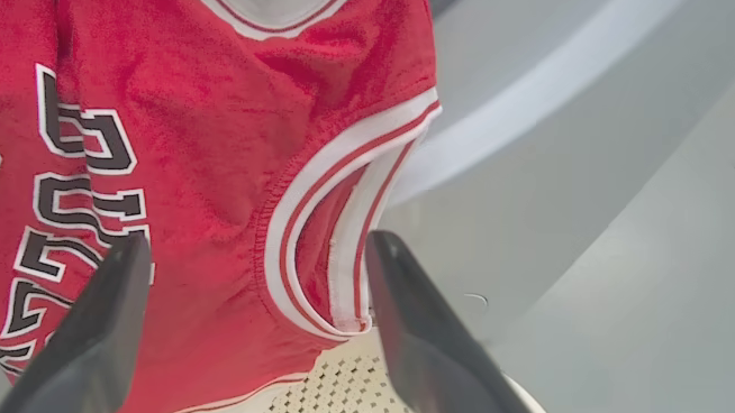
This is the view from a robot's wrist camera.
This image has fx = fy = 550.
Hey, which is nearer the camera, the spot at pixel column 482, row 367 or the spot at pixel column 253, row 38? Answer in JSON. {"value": "spot at pixel column 482, row 367"}
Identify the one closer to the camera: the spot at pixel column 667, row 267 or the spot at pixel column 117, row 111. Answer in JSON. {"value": "spot at pixel column 117, row 111"}
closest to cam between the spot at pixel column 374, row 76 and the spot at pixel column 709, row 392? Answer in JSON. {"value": "spot at pixel column 374, row 76"}
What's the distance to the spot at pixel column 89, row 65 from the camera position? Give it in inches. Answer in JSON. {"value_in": 6.2}
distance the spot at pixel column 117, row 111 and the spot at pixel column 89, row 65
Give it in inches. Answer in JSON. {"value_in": 0.7}
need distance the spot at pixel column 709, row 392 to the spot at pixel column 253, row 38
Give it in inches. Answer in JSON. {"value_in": 20.3}
